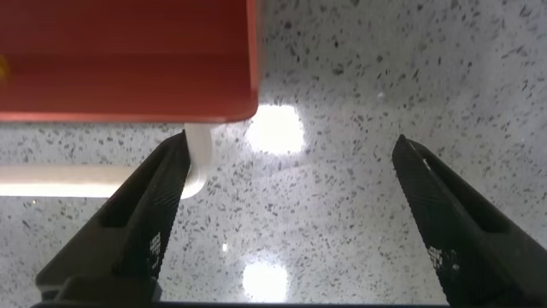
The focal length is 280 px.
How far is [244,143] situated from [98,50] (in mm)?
86

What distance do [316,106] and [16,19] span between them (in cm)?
14.5

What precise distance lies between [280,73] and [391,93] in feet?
0.188

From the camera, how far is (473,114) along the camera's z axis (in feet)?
0.480

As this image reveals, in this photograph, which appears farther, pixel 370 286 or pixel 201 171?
pixel 370 286

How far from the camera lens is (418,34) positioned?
12.6cm

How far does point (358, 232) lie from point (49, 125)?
7.99 inches

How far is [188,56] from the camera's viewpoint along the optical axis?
0.132m

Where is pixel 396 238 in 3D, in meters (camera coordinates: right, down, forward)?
(0.090, 0.058, 0.198)

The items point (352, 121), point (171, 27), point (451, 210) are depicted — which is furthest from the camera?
point (352, 121)

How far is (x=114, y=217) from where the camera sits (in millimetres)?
80

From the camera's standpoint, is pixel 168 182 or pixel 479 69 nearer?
pixel 168 182

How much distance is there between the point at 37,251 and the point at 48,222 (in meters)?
0.038

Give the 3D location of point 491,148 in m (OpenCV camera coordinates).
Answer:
(0.126, -0.005, 0.157)

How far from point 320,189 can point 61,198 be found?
170mm

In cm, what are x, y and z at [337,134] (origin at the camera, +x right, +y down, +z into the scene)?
(3.7, -1.2, 15.4)

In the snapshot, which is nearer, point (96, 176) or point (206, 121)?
point (206, 121)

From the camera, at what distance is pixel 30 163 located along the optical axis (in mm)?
167

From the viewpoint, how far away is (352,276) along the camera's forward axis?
22.2cm

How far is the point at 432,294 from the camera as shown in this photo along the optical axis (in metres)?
0.233

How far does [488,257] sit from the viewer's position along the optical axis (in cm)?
6.8

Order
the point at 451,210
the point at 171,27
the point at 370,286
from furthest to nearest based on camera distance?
the point at 370,286 → the point at 171,27 → the point at 451,210

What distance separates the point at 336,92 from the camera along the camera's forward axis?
0.465ft
